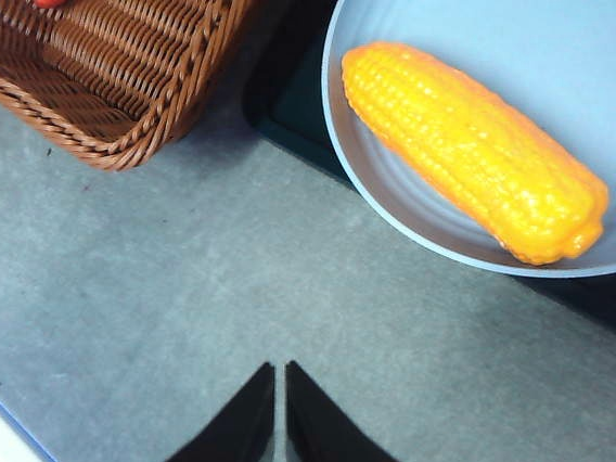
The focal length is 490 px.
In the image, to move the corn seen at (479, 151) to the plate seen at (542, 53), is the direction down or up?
Up
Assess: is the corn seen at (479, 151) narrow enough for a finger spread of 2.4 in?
Yes
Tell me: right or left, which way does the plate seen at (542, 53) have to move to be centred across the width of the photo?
Left
